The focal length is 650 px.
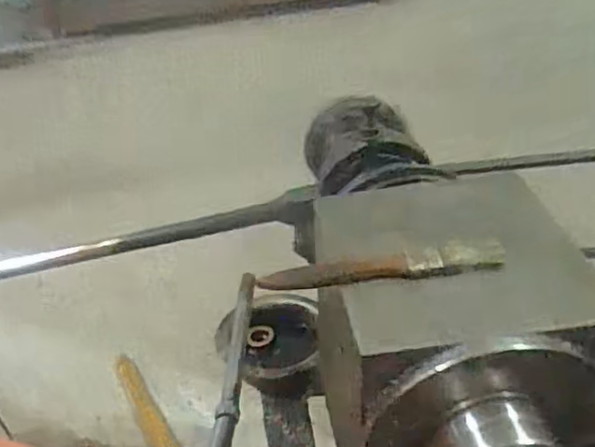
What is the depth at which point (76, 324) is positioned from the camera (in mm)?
2090

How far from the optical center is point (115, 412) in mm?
1647

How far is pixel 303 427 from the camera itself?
70.1 centimetres

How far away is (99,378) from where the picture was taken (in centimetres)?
172.9

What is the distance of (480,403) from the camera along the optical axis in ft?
1.244

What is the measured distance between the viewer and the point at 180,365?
204.1 centimetres

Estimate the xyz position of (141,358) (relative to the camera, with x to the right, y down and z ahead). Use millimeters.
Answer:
(-514, 444, 2059)

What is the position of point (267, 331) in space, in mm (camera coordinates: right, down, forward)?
(-38, 132, 774)

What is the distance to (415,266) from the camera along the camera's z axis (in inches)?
16.35

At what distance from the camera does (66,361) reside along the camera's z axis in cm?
175.2

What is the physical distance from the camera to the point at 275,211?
0.629 meters
